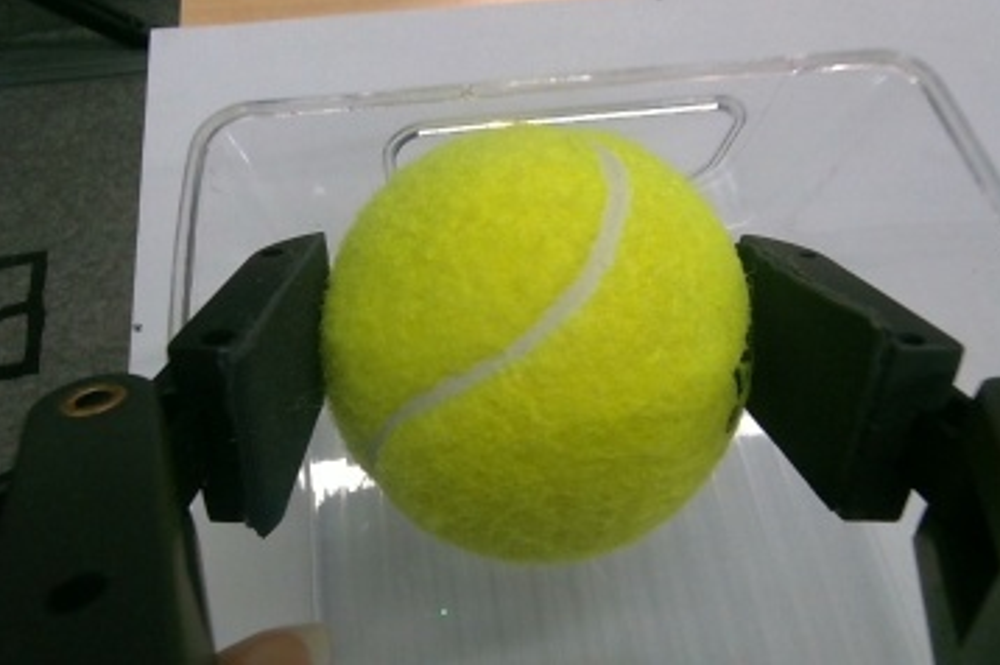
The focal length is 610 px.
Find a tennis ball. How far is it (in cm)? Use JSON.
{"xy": [534, 308], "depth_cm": 7.9}
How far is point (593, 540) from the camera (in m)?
0.09
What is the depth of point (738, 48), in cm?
24.3
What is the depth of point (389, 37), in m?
0.24
